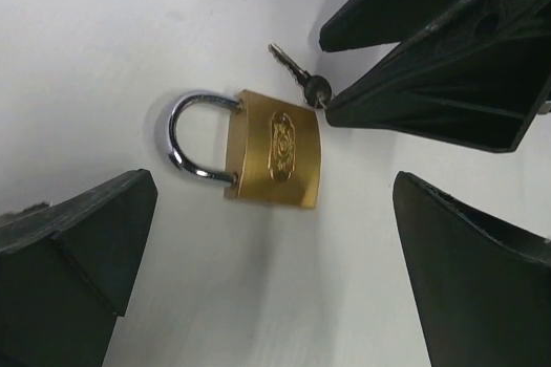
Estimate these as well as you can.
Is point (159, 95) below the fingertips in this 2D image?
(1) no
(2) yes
(1) no
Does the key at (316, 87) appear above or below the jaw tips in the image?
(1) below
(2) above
(2) above
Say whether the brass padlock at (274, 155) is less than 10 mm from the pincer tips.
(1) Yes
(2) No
(2) No
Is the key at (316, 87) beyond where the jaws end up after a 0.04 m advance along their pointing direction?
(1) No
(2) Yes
(2) Yes
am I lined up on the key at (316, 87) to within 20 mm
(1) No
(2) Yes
(1) No
